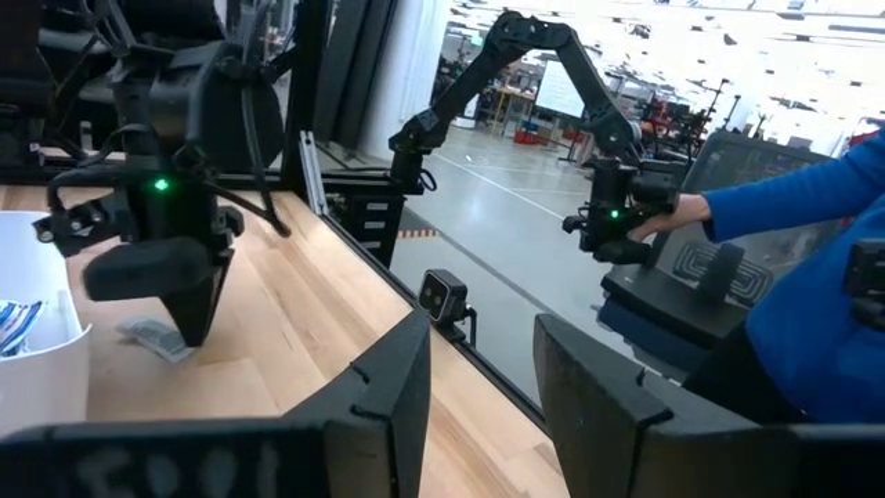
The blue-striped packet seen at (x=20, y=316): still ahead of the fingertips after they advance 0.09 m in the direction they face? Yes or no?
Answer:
Yes.
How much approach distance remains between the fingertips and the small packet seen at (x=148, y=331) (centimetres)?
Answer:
19.3 cm.
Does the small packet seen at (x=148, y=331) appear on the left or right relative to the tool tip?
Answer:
Left.
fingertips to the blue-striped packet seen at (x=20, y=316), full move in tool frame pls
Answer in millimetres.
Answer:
Left: 319 mm / down: 97 mm / forward: 188 mm.
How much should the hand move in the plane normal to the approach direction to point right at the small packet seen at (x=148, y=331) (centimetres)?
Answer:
Left: 23.2 cm / down: 11.2 cm.
